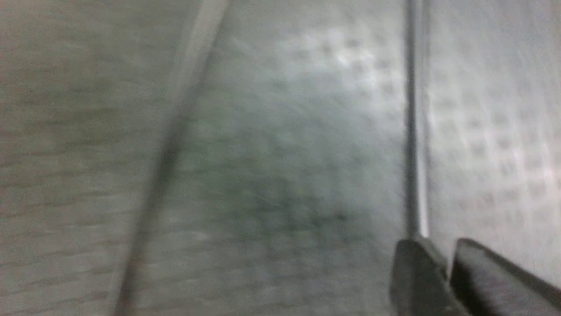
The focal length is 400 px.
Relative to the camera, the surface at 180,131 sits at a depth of one hundred sixty-six millimetres.
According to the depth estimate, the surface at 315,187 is one hundred sixty-seven millimetres from the camera.
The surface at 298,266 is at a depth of one hundred seventy-two millimetres.
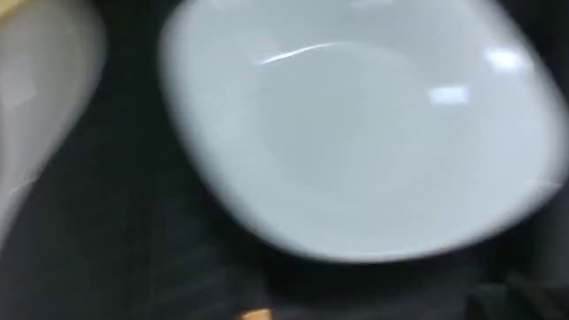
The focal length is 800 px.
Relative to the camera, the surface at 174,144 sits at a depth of three hundred six millimetres.
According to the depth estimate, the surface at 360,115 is three hundred eleven millimetres from the camera.
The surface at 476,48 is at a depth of three hundred four millimetres.
